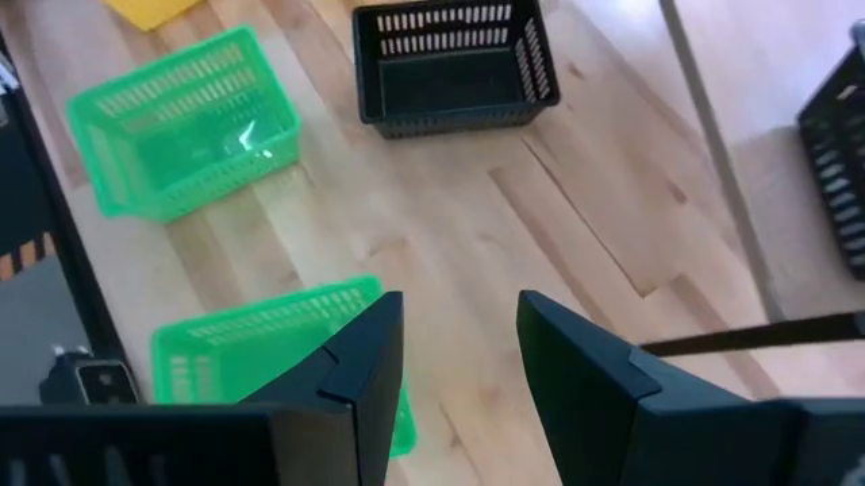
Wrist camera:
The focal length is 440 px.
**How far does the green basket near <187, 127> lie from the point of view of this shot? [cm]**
Estimated at 39.2cm.

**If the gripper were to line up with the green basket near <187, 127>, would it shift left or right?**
Left, judging by the image.

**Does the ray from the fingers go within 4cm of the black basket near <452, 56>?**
nope

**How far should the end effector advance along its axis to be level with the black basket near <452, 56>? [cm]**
Something like 35.2cm.

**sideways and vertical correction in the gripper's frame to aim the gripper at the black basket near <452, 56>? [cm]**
Move the gripper 1.0cm to the right and 7.5cm up.

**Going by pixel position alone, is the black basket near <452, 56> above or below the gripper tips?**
In the picture, the black basket near <452, 56> is above the gripper tips.

